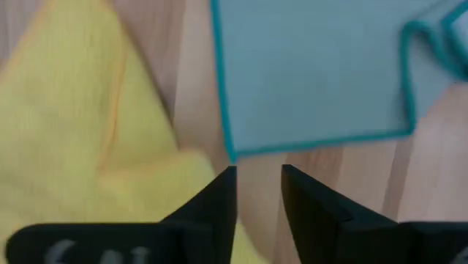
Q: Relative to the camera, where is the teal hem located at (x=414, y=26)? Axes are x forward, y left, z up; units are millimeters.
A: (174, -133, 80)
